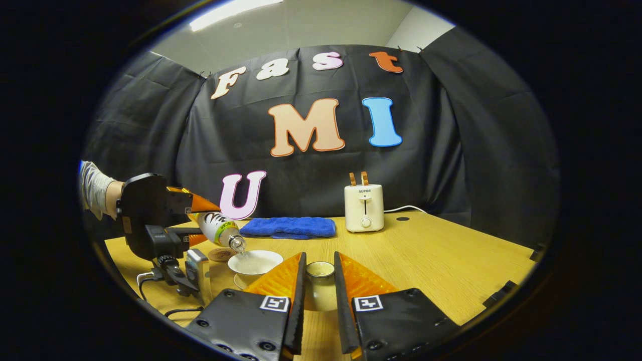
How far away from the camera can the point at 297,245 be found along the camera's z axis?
44.5 centimetres

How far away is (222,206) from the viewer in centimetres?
91.2

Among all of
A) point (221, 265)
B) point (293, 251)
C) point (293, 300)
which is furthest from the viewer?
point (293, 251)

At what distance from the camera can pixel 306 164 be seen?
85.7cm

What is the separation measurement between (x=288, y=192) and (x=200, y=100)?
4.265 ft

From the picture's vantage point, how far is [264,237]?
0.52 m

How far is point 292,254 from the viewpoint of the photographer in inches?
15.10

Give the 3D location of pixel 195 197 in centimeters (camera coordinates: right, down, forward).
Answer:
(-28.9, 3.4, 28.2)

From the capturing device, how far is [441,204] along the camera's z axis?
71.7cm

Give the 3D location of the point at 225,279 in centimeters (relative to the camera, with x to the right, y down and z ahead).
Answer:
(-19.4, 21.6, 22.5)

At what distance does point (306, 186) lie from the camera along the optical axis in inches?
34.42

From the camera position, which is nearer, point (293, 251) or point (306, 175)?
point (293, 251)

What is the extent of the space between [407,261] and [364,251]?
4.76 inches

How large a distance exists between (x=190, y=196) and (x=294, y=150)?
648 mm

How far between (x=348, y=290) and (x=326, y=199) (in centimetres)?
77.8

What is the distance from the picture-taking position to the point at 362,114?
2.617 ft

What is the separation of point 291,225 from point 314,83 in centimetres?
92.1

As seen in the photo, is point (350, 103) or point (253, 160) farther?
point (253, 160)

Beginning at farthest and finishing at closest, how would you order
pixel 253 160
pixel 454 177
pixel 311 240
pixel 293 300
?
pixel 253 160, pixel 454 177, pixel 311 240, pixel 293 300

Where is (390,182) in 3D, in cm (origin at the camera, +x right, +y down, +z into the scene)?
(35.6, -1.2, 77.8)

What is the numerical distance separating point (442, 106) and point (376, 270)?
1090 millimetres

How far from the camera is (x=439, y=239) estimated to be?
347mm

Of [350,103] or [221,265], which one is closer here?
[221,265]
